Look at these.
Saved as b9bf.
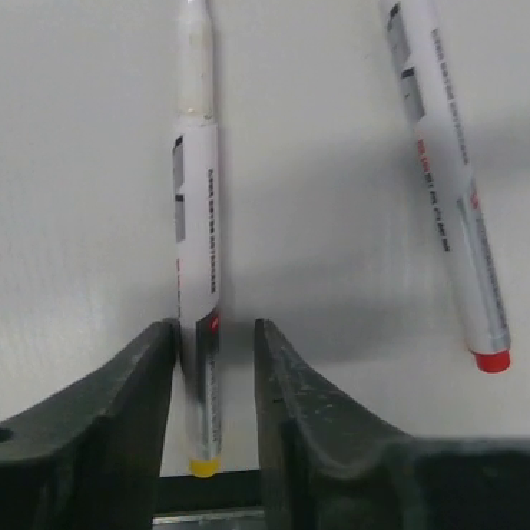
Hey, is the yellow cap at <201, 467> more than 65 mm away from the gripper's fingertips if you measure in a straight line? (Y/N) N
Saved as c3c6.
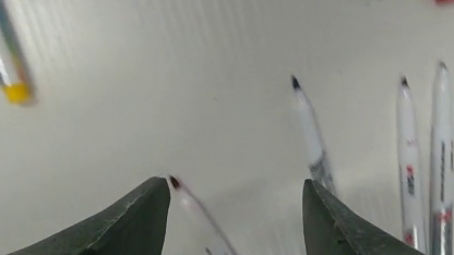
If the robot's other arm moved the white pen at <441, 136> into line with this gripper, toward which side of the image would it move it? left
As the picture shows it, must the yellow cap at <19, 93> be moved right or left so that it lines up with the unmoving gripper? right
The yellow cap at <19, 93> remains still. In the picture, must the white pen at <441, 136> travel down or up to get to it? up
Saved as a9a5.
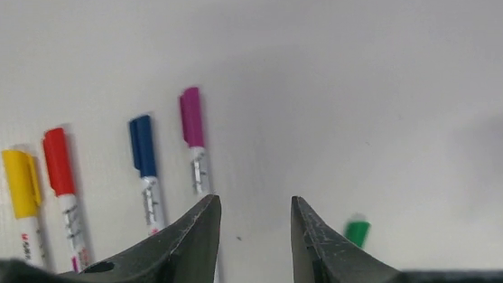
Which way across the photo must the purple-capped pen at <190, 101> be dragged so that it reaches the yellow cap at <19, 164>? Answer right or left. left
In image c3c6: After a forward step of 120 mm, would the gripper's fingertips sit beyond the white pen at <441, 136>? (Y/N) Y
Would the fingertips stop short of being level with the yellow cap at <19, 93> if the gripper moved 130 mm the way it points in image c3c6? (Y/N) N
